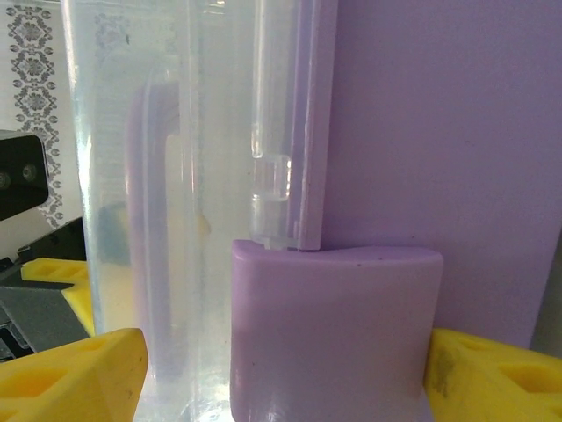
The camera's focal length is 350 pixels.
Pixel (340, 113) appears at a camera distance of 8.1 cm.
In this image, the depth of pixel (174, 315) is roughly 11.0 cm.
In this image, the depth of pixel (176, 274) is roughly 10.7 cm.
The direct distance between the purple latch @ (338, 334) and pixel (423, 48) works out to 6.9 cm.
